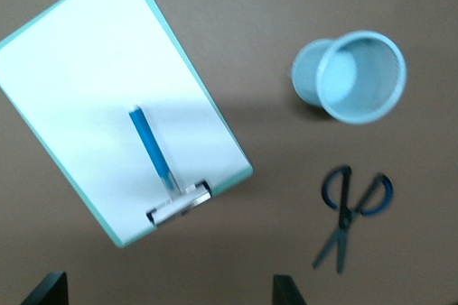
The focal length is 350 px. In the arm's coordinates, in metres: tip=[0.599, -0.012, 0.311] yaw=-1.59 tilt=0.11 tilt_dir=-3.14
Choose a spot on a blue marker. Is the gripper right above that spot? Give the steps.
Blue marker: pixel (136, 115)
Spot straight below the gripper: (185, 149)
Error right in the image ≈ -0.059 m
Error up in the image ≈ 0.048 m
Image right, in the arm's axes = (cos(yaw), sin(yaw)) = (cos(-1.59), sin(-1.59)) = (-0.019, -1.000)
Image up, in the arm's axes = (-sin(yaw), cos(yaw)) = (1.000, -0.019)
Move = error right × image right + error up × image up = -0.059 × (-0.019, -1.000) + 0.048 × (1.000, -0.019) = (0.049, 0.058) m
New position = tip + move = (0.599, -0.012) + (0.049, 0.058) = (0.648, 0.046) m
Length of the move = √(0.049² + 0.058²) = 0.076 m
Lined up (within 0.02 m)? 0.076 ≥ 0.02, so no
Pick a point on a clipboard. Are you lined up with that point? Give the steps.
Clipboard: pixel (100, 53)
Spot straight below the gripper: (185, 149)
Error right in the image ≈ -0.102 m
Error up in the image ≈ 0.123 m
Image right, in the arm's axes = (cos(yaw), sin(yaw)) = (cos(-1.59), sin(-1.59)) = (-0.019, -1.000)
Image up, in the arm's axes = (-sin(yaw), cos(yaw)) = (1.000, -0.019)
Move = error right × image right + error up × image up = -0.102 × (-0.019, -1.000) + 0.123 × (1.000, -0.019) = (0.125, 0.100) m
New position = tip + move = (0.599, -0.012) + (0.125, 0.100) = (0.724, 0.088) m
Length of the move = √(0.125² + 0.100²) = 0.160 m
Lined up (within 0.02 m)? 0.160 ≥ 0.02, so no
